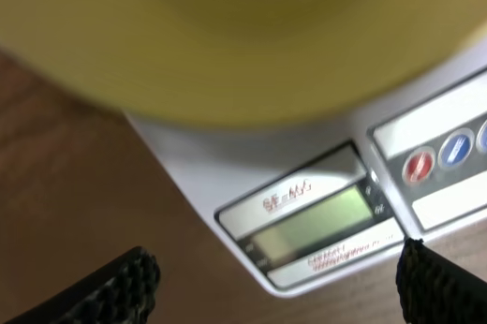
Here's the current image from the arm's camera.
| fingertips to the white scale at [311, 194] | 0.04m |
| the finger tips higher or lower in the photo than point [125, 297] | higher |
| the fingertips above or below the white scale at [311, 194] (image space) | below |
